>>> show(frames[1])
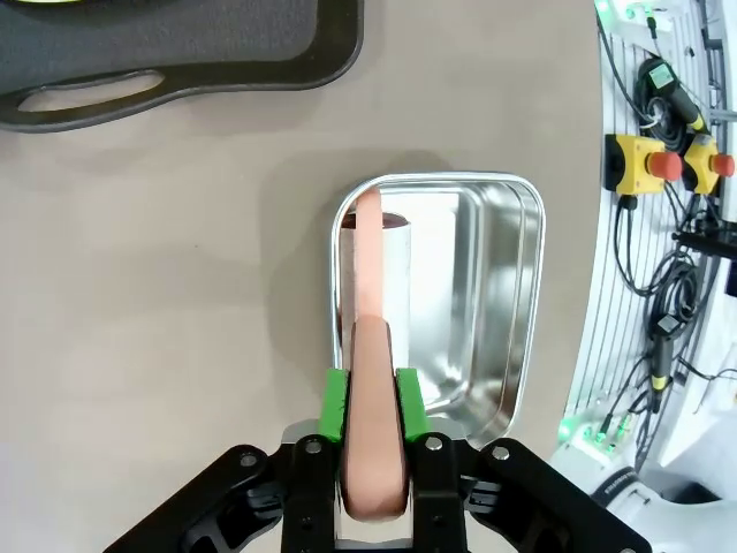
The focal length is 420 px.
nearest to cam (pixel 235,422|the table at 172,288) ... table at 172,288
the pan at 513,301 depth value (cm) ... 26.0
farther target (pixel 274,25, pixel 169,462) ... pixel 169,462
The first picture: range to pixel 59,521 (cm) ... 22.9
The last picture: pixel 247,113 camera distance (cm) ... 20.9
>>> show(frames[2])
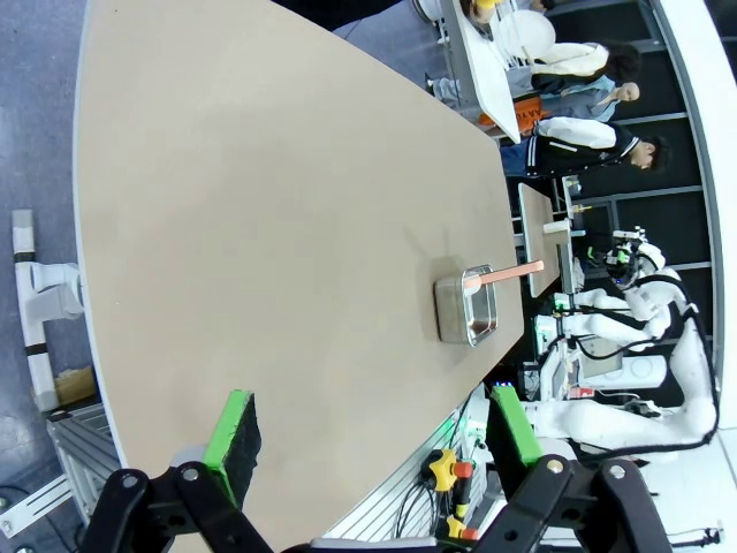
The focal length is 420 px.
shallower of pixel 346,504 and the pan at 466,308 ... pixel 346,504
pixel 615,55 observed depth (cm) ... 236.0
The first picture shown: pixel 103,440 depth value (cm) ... 22.9
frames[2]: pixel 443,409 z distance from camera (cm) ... 67.0
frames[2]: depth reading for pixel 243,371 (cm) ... 33.9
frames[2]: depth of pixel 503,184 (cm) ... 119.2
